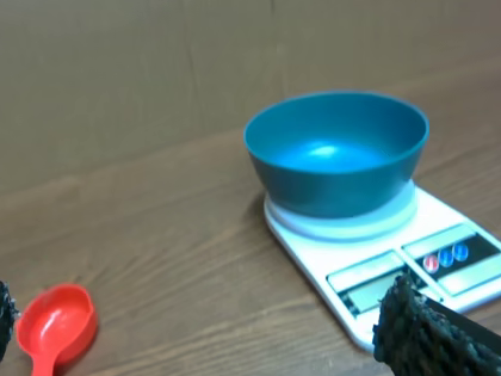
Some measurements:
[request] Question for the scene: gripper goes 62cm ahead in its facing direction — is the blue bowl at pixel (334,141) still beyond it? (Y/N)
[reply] N
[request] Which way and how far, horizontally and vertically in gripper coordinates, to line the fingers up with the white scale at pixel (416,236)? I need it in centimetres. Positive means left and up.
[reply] (-18.7, -13.0)
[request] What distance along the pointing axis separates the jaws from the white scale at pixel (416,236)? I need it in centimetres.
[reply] 20.3
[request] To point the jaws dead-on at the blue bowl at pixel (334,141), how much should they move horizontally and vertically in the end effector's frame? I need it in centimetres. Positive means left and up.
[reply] (-15.1, -9.7)
